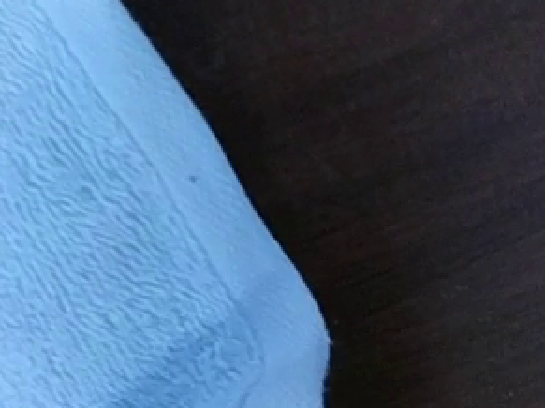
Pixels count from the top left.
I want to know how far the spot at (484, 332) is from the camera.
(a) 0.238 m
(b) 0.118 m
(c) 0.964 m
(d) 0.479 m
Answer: b
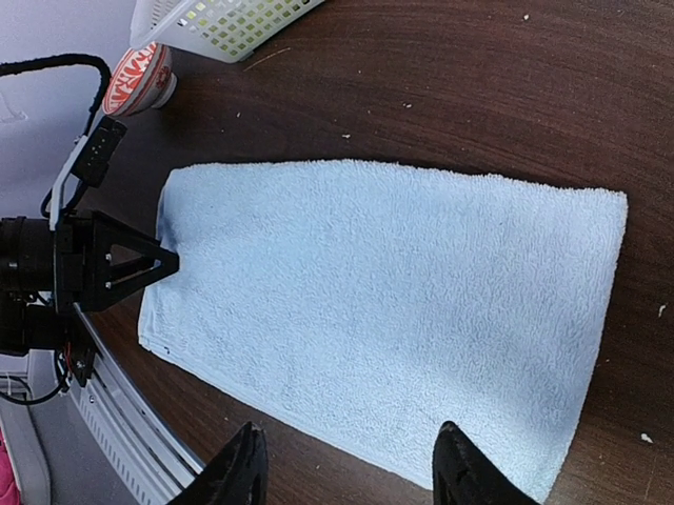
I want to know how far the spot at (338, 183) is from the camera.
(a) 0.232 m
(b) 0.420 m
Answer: a
